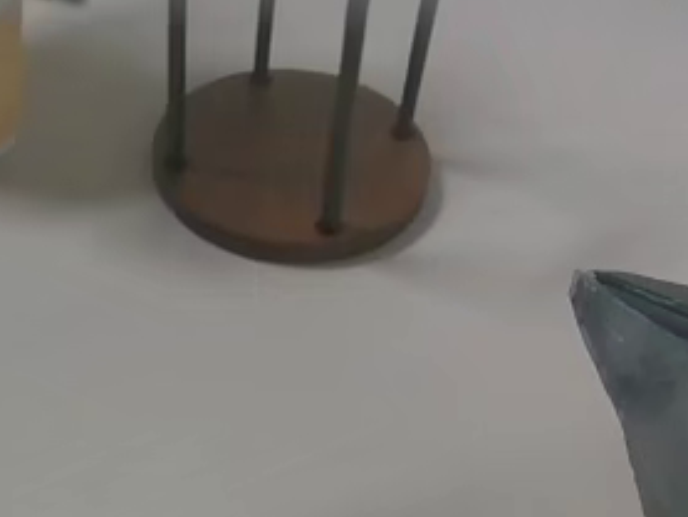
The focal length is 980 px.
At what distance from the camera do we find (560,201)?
0.39m

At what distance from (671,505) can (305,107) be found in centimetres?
31.4

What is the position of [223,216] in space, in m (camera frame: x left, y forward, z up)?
(0.042, 0.342, 0.015)

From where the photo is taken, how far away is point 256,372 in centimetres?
30.7

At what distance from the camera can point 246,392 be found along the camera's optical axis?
0.30 meters

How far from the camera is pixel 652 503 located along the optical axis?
9.5 centimetres

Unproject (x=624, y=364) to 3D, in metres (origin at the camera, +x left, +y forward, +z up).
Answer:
(-0.026, 0.100, -0.010)

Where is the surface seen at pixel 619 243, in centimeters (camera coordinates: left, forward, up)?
(-9.7, 37.3, 0.6)

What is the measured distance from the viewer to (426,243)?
358 mm

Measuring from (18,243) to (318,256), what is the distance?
0.343 ft

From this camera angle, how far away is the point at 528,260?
36.0 cm

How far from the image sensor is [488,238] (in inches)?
14.37

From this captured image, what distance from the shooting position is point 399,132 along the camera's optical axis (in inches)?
15.10

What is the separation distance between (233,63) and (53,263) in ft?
0.44

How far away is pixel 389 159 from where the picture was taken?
1.234 feet

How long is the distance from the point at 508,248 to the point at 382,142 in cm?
6.3

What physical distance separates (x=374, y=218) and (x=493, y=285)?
1.81 inches

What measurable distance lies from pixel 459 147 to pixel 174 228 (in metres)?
0.12
